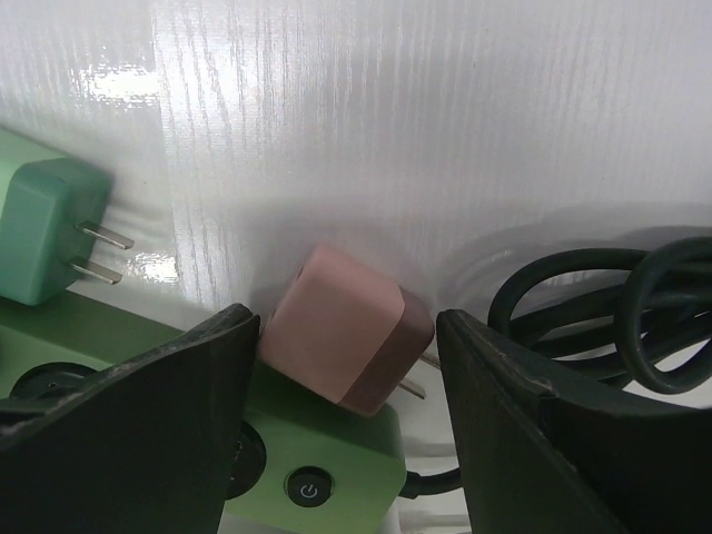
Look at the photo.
point (286,224) distance from lens - 15.1 cm.
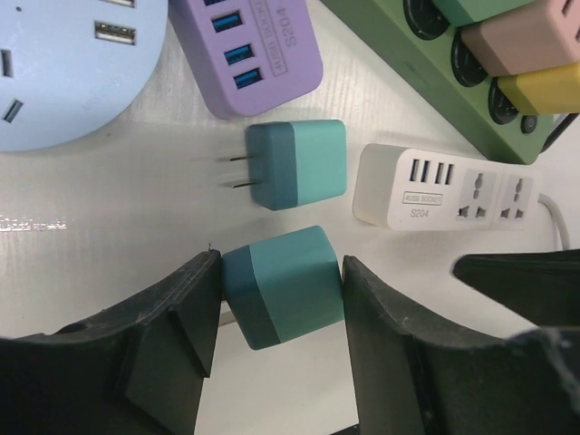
point (426,61) distance from lens - 19.4 cm.
